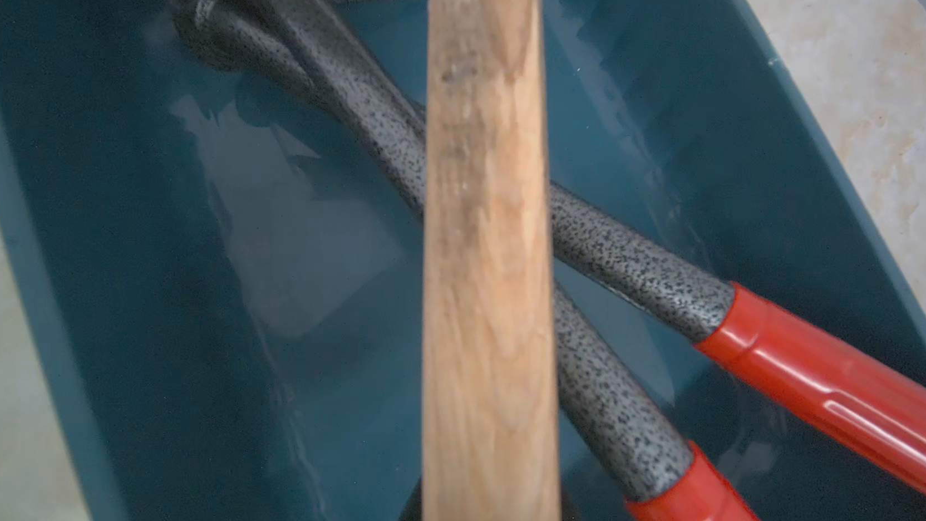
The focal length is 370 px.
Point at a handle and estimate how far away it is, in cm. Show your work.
Location: (886, 417)
Edges: (845, 445), (890, 368)
Span in the image = sqrt((890 - 845)**2 + (445 - 368)**2) = 89 px
Real span ~ 2.5 cm
Depth = focal length * real span / span in the image = 370 * 2.5 / 89 = 10.4 cm
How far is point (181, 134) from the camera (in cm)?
16.3
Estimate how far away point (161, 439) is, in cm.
10.7
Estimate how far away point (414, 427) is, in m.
0.158
